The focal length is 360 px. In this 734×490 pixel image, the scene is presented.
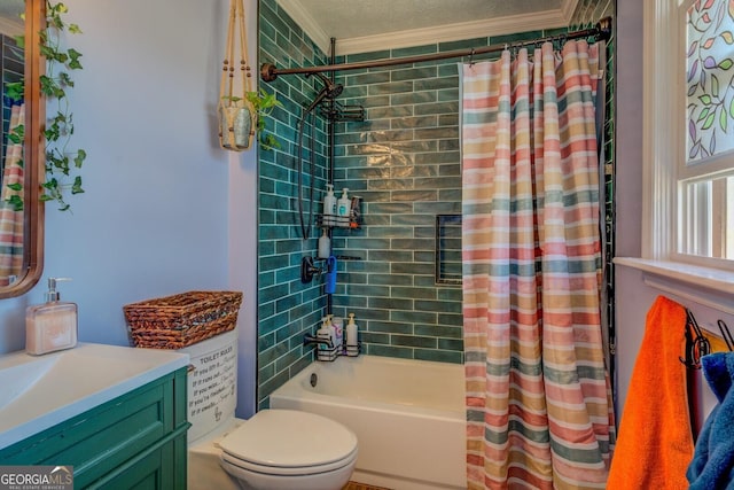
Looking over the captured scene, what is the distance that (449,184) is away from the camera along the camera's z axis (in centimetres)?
249

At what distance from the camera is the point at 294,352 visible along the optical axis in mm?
2287

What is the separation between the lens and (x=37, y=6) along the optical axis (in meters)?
1.08

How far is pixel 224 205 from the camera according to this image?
6.10ft

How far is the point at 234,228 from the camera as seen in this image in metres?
1.90

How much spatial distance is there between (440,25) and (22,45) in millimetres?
2230

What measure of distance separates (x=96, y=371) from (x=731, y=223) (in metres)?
1.76

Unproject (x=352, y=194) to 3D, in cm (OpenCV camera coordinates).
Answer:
(-11, -37, 269)

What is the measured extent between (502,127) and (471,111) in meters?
0.18

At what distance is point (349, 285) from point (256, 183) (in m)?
1.12

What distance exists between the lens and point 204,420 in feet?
5.01

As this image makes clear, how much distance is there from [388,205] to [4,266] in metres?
2.01

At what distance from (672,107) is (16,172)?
2.01m

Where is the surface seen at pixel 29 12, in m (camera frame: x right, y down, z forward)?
(-0.99, -0.68, 1.07)

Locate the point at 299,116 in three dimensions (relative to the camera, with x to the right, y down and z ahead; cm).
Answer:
(-43, -83, 234)

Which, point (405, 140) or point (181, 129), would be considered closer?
point (181, 129)

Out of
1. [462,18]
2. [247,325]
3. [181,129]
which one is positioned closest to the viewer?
[181,129]

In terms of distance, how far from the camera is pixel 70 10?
1173mm

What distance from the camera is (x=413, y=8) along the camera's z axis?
2.25 m

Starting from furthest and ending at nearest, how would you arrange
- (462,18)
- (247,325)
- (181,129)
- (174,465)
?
1. (462,18)
2. (247,325)
3. (181,129)
4. (174,465)

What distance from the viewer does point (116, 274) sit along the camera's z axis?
4.36ft

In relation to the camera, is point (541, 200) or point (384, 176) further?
point (384, 176)

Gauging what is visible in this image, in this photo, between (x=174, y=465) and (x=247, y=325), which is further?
(x=247, y=325)
